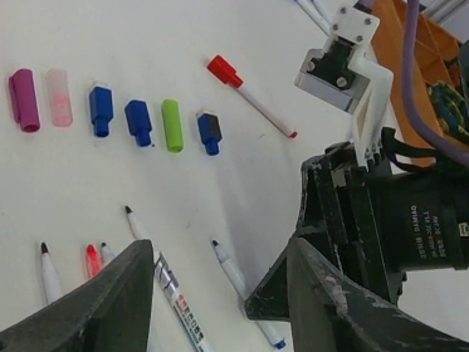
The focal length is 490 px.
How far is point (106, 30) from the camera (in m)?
0.385
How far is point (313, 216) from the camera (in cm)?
28.0
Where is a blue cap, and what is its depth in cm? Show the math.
Location: (136, 111)
Endpoints: (134, 99), (144, 146)
Apparent size = sqrt((144 - 134)**2 + (146 - 99)**2) = 48 px
Real size ~ 3.6 cm
Depth = focal length * real size / apparent size = 490 * 3.6 / 48 = 36.8 cm
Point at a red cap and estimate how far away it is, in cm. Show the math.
Location: (220, 68)
Endpoints: (212, 60), (239, 86)
Apparent size = sqrt((239 - 212)**2 + (86 - 60)**2) = 37 px
Real size ~ 3.4 cm
Depth = focal length * real size / apparent size = 490 * 3.4 / 37 = 45.0 cm
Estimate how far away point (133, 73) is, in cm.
38.2
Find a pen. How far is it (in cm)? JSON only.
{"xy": [275, 338], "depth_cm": 33.9}
